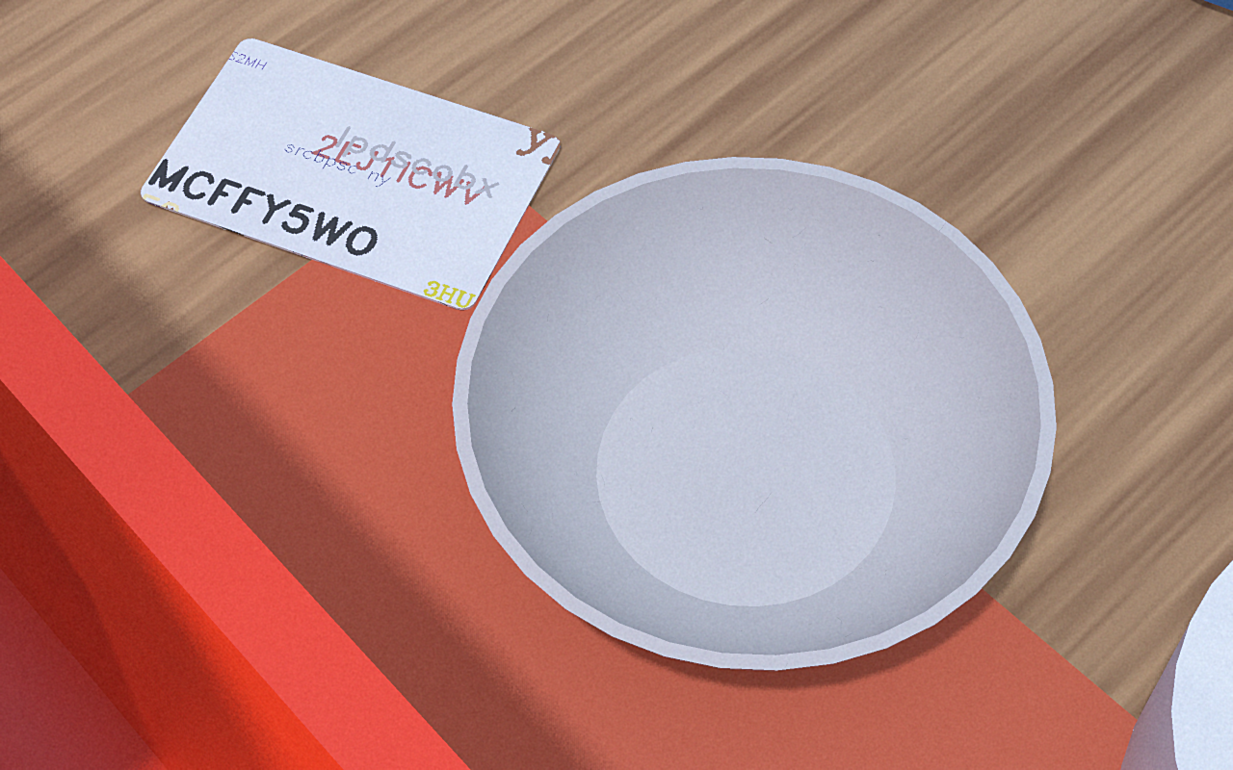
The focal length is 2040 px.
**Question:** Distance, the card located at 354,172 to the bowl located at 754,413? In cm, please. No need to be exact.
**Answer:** It's about 11cm.

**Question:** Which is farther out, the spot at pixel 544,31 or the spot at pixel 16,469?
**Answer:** Probably the spot at pixel 544,31.

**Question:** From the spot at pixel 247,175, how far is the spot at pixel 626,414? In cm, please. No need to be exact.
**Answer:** About 11cm.

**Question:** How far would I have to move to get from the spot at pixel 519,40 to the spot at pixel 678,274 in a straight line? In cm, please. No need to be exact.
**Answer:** 9cm

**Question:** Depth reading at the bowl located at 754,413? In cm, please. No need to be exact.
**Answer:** That's 44cm.

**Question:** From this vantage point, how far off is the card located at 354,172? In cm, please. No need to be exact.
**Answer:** Close to 48cm.

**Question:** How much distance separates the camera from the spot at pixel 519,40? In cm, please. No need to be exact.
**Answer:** Close to 50cm.

